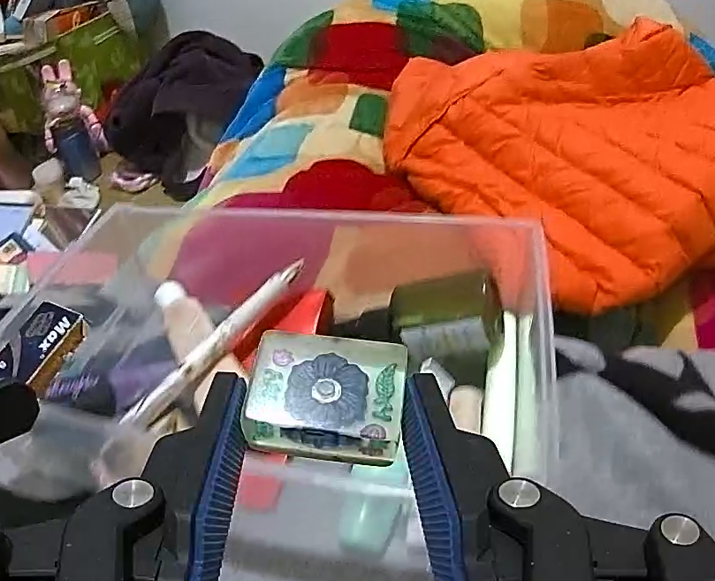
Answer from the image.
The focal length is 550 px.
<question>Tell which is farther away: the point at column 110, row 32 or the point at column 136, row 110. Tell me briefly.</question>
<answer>My answer is the point at column 110, row 32.</answer>
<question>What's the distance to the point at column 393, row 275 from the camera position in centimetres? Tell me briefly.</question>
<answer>Its depth is about 30.2 cm.</answer>
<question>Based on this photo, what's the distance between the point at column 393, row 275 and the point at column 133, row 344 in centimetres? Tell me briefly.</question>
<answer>About 17.2 cm.</answer>
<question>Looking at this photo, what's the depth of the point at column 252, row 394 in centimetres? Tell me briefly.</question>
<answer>Roughly 12.2 cm from the viewpoint.</answer>
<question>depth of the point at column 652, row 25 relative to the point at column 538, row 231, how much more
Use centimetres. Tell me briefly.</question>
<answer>28.0 cm more distance.</answer>
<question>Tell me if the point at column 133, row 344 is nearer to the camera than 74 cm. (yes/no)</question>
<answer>Yes</answer>
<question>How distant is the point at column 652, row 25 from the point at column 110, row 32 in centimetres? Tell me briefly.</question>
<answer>I'd say 164.8 cm.</answer>
